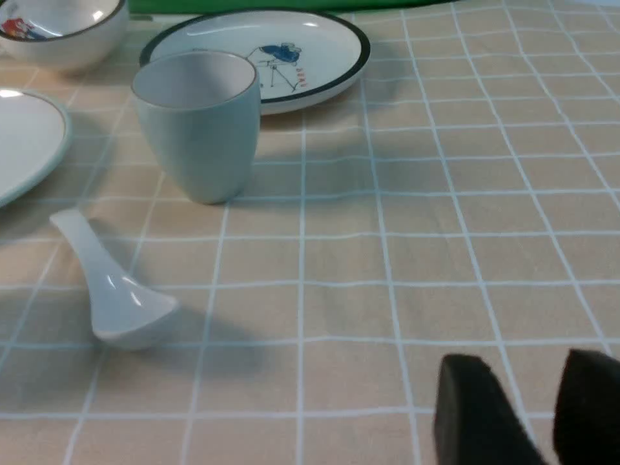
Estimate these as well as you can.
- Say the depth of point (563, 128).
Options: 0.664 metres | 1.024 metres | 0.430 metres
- 0.430 metres
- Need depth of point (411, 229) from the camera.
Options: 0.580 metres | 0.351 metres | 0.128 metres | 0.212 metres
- 0.351 metres
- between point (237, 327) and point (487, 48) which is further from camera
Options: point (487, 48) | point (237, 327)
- point (487, 48)
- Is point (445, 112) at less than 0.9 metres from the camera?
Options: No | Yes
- Yes
